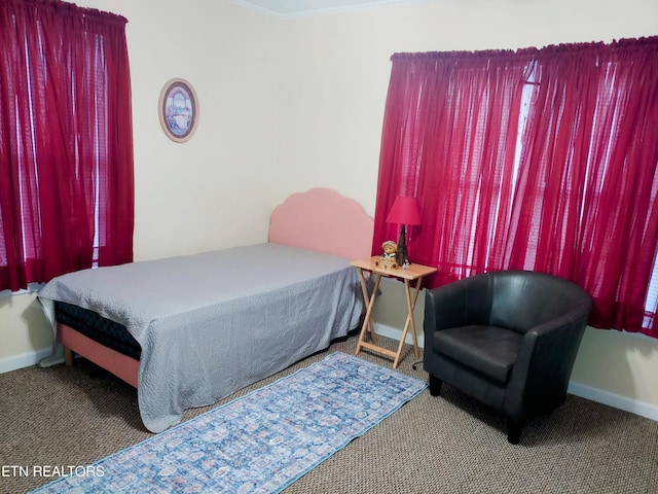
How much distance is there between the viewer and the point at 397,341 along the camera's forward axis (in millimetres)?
3777

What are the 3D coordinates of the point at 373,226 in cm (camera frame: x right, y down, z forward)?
(36, -16, 372)

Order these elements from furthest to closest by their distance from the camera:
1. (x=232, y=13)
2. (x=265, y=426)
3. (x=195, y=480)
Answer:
(x=232, y=13) → (x=265, y=426) → (x=195, y=480)

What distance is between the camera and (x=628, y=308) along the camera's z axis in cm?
272

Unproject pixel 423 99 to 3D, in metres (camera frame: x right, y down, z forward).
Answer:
(0.67, -1.05, 3.32)

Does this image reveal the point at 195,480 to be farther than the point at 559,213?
No

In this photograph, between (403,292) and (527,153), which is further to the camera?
(403,292)

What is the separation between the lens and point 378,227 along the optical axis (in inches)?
144

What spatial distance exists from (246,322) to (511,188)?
1898mm

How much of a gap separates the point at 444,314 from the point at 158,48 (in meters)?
2.65

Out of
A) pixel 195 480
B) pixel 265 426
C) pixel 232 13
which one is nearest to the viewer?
pixel 195 480

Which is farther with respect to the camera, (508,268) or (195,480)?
(508,268)

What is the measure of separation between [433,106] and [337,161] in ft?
3.20

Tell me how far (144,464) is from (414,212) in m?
2.20

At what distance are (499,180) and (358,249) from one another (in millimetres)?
1233

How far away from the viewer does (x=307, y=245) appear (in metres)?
4.11

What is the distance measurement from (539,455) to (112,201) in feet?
9.66

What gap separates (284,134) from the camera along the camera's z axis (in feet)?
14.0

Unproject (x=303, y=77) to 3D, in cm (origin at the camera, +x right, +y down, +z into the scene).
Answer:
(-22, -147, 407)

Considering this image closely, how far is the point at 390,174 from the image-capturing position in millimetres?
3533

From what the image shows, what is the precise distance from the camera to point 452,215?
3.29 metres

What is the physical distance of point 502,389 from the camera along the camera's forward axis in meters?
2.42

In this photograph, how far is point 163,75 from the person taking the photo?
3.36 m
